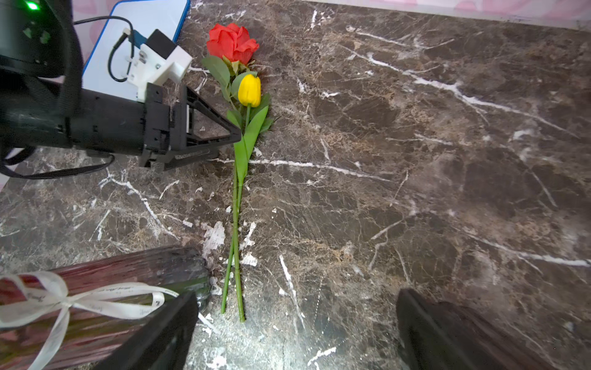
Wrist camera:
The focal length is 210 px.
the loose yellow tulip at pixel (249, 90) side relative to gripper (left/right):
Left
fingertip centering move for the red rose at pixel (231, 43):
Left 10.2 cm, up 13.0 cm
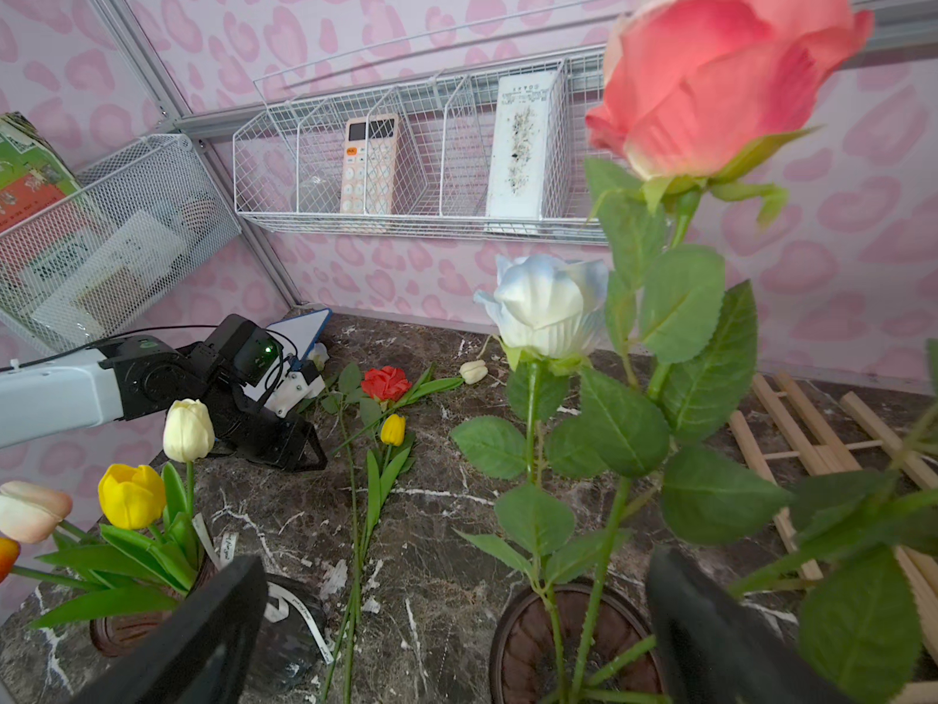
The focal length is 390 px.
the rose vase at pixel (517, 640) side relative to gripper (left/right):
Right
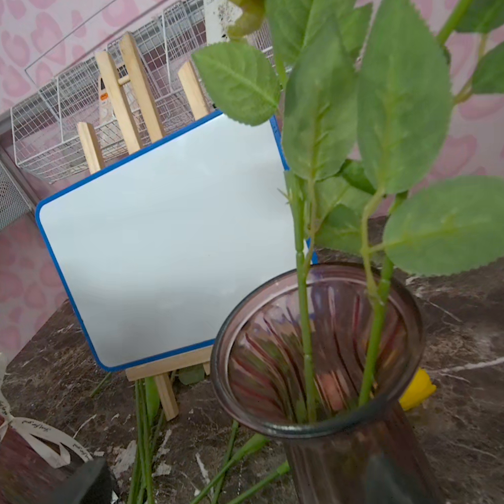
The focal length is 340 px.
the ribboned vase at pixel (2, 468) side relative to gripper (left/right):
Left
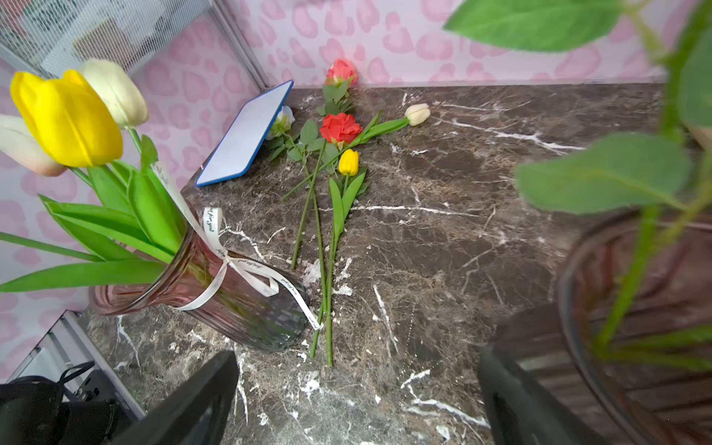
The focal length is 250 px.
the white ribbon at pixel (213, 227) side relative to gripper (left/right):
Left
